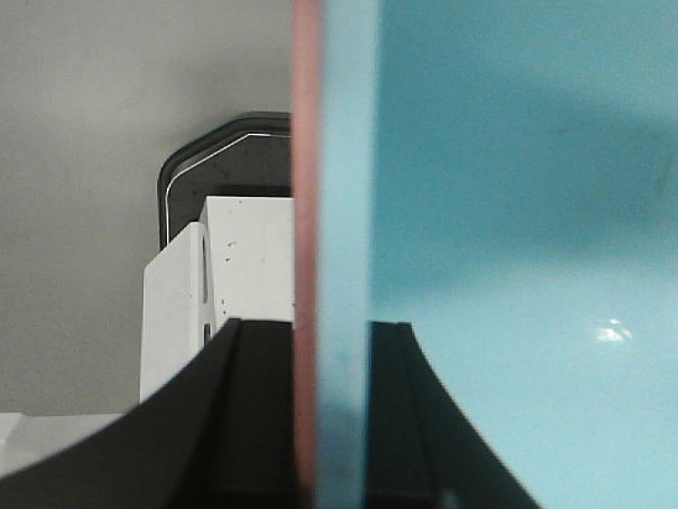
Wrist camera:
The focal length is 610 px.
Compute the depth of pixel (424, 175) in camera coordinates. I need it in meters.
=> 0.178 m.
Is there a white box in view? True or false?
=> True.
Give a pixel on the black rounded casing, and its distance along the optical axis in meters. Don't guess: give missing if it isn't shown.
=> (223, 162), 0.925 m
